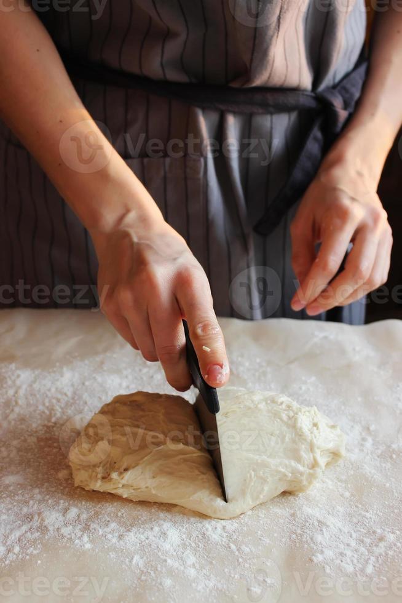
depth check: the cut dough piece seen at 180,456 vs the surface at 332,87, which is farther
The surface at 332,87, by depth.

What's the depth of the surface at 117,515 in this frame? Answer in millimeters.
It's 816 millimeters away.

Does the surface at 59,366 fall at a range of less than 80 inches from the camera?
yes

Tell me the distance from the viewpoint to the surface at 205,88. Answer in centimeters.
I'd estimate 101.8 centimeters.

